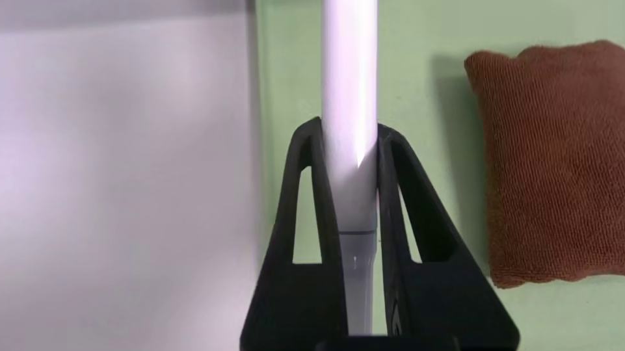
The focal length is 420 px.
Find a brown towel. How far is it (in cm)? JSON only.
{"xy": [590, 209], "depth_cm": 18.3}
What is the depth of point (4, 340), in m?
0.22
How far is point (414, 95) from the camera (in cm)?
24.7
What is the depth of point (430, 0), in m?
0.26
